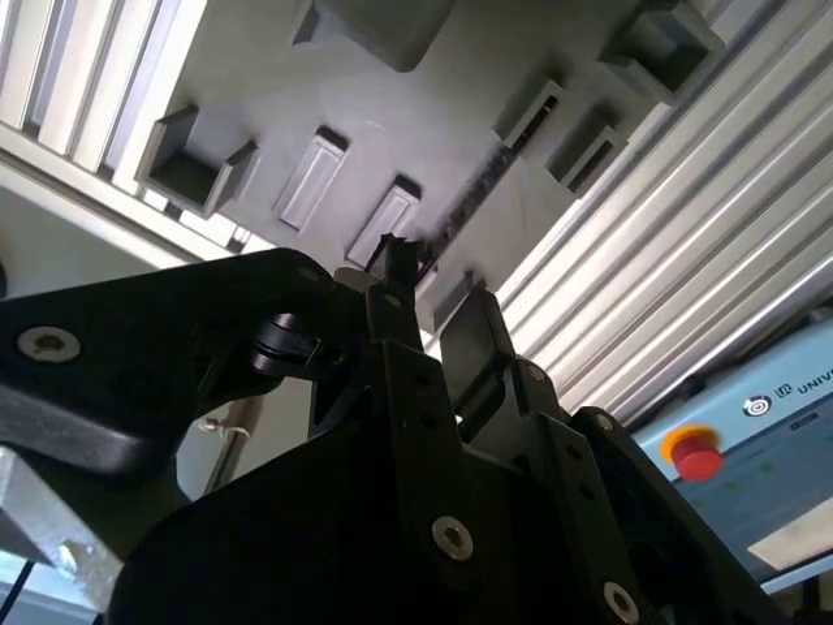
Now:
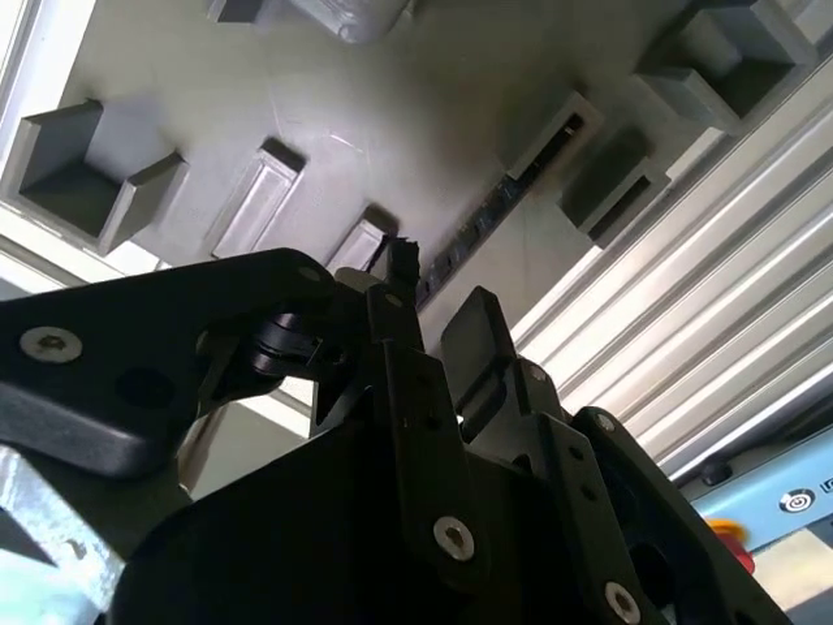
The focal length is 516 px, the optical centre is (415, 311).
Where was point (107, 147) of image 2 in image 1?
[199, 141]
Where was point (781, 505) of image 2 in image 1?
[744, 410]
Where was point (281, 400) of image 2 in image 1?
hidden
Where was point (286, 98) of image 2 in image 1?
[335, 95]
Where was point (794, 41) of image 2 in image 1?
[705, 34]
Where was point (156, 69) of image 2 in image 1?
[238, 79]
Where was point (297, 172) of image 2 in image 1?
[344, 151]
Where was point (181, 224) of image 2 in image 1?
[256, 196]
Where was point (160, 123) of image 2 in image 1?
[241, 119]
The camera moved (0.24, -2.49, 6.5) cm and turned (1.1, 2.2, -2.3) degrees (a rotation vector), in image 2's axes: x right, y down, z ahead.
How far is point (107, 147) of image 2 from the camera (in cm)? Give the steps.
In image 1: (199, 141)
Lens distortion: small
Without the rotation = (199, 141) rotated by (-1.1, -2.2, 2.3) degrees = (184, 140)
Shift in x = 184 − 107 = 77 px
Pixels from centre = 184 − 415 = -231 px
Depth = (focal length × move right − pixels from centre × move ahead) ÷ shift = (516 × 0.24 − (-231) × 6.5) ÷ 77 = (123.84 − (-1501.5)) ÷ 77 = 1625.34 ÷ 77 = 21.1 cm
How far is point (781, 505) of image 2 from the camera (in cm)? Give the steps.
In image 1: (744, 410)
Lens distortion: small
Without the rotation = (744, 410) rotated by (-1.1, -2.2, 2.3) degrees = (714, 430)
Shift in y = 430 − 505 = -75 px
Pixels from centre = 430 − 311 = 119 px
Depth = (focal length × move down − pixels from centre × move ahead) ÷ shift = (516 × (-2.49) − 119 × 6.5) ÷ (-75) = (-1284.84 − 773.5) ÷ (-75) = -2058.34 ÷ (-75) = 27.4 cm
